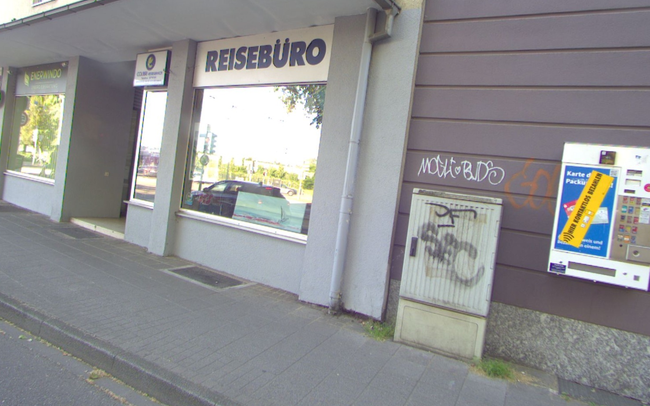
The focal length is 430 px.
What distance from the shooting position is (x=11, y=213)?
8662 mm

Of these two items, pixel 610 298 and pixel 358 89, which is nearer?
pixel 610 298

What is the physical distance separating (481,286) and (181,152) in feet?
15.0

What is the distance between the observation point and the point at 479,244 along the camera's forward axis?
3.77m

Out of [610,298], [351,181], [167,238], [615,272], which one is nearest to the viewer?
[615,272]

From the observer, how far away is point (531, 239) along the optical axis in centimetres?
390

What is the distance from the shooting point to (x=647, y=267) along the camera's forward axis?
3.33 m

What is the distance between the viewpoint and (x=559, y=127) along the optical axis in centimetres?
385

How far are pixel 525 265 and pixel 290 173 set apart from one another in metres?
6.53

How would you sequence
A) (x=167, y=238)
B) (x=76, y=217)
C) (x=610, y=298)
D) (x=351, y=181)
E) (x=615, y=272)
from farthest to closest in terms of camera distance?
1. (x=76, y=217)
2. (x=167, y=238)
3. (x=351, y=181)
4. (x=610, y=298)
5. (x=615, y=272)

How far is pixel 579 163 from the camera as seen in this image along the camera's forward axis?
353 cm

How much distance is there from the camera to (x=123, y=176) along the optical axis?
9.21m

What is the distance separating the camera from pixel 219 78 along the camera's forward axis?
6.06 metres

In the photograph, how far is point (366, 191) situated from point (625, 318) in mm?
2395

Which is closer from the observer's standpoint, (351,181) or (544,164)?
(544,164)

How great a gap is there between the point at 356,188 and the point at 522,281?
1762 mm

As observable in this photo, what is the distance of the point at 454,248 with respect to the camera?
3.88 m

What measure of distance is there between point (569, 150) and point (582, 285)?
1.09 m

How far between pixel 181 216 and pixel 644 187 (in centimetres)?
543

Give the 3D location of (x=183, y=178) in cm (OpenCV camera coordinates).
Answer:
(-215, -35, 647)

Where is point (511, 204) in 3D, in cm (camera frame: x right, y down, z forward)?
(166, 1, 396)

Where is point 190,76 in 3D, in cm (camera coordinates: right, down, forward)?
(-201, -182, 636)

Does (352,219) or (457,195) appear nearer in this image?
(457,195)
